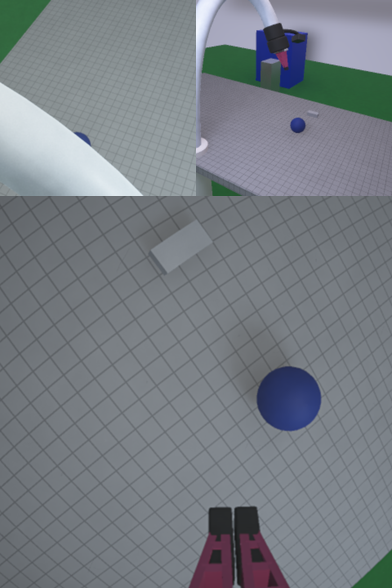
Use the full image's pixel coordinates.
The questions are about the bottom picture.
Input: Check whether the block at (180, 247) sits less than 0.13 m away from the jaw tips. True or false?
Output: False.
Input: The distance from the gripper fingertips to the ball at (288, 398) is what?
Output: 7.2 in.
